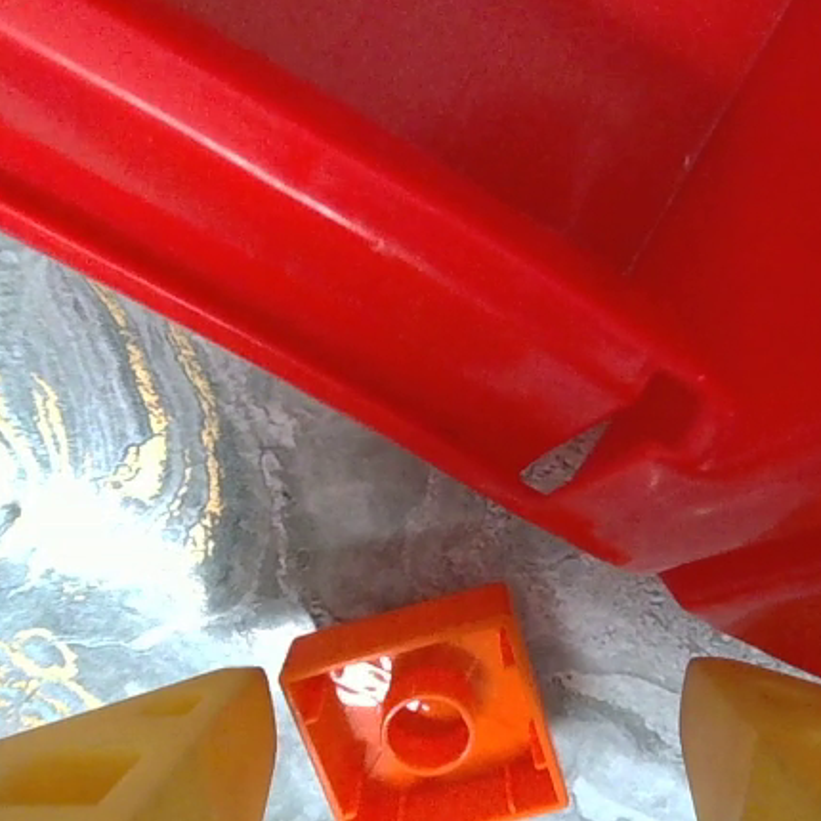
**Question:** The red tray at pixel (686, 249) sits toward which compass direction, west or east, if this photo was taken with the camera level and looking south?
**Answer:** West.

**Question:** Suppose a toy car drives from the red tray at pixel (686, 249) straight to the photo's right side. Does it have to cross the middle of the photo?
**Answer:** No.

